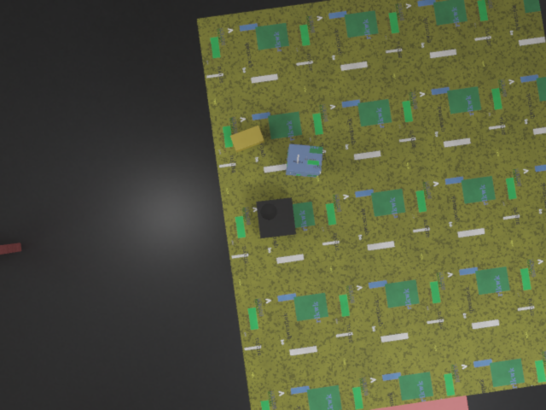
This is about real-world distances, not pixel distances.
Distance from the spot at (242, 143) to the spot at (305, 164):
209 mm
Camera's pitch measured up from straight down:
1°
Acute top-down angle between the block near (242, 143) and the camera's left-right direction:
21°
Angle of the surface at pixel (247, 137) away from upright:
90°
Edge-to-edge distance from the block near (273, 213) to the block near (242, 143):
165 mm
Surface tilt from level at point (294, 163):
0°
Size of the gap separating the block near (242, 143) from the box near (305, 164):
78 mm
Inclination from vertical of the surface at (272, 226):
90°
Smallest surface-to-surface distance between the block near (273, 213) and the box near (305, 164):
70 mm
